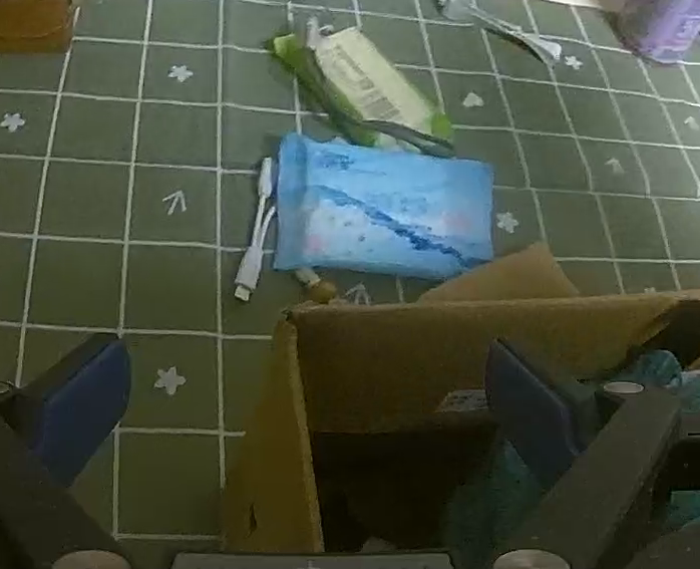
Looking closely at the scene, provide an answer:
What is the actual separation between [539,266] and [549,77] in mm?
172

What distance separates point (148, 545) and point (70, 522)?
0.263 metres

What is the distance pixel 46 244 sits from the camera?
1.190 feet

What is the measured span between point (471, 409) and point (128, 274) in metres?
0.192

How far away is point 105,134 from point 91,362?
308 millimetres

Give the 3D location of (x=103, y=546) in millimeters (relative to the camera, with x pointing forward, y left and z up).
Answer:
(66, 23, -26)

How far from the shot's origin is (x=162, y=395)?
343mm

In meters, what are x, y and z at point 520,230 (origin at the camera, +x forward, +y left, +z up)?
(0.442, -0.103, 0.031)

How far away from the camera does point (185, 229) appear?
0.387m

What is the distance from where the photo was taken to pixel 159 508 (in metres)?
0.318

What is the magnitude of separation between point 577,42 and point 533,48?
0.180ft

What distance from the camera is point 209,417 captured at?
34.4cm

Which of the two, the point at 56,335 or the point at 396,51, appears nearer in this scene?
the point at 56,335

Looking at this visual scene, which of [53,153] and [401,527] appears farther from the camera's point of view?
[53,153]

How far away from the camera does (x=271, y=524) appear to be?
0.678 ft

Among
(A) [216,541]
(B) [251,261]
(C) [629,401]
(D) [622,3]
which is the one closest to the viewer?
(C) [629,401]

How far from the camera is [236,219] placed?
399 mm

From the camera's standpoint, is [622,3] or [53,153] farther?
[622,3]

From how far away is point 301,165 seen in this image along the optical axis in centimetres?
40.5

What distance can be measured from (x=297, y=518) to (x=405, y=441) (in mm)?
113

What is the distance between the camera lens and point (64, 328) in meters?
0.345

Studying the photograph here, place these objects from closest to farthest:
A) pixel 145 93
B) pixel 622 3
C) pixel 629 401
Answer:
pixel 629 401 → pixel 145 93 → pixel 622 3

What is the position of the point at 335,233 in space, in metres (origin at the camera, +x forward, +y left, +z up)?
(0.392, 0.008, 0.027)
